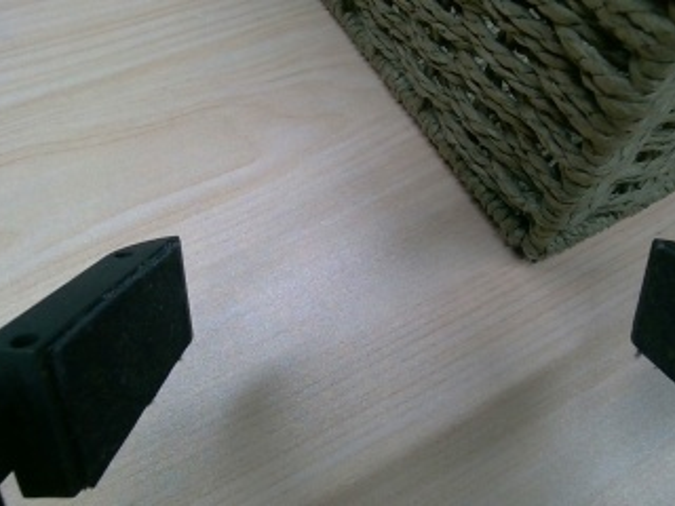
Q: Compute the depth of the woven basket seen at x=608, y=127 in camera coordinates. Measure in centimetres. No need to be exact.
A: 8 cm
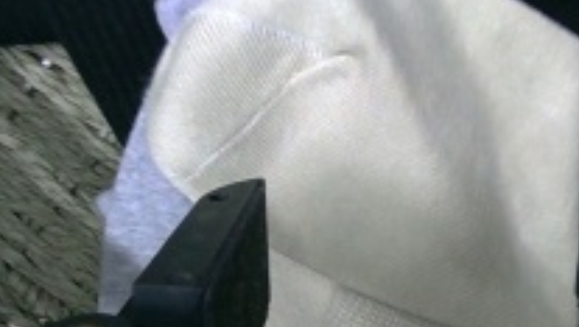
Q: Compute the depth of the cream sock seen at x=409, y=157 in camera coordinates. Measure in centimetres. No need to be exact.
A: 12 cm
